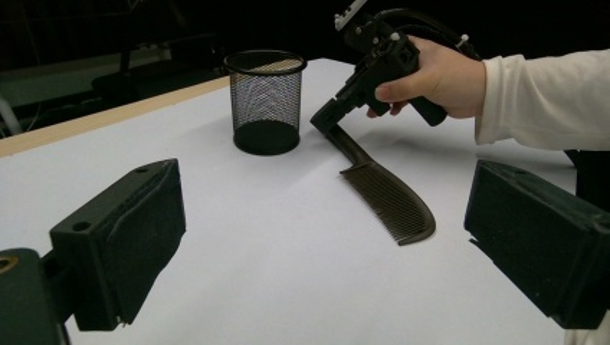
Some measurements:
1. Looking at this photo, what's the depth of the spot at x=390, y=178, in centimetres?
32.4
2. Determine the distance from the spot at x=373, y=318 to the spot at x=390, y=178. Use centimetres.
15.4
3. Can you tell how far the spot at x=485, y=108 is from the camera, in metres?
0.315
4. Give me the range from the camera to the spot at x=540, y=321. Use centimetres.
21.2
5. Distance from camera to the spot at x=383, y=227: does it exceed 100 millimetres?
Yes.
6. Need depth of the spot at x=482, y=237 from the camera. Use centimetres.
9.1
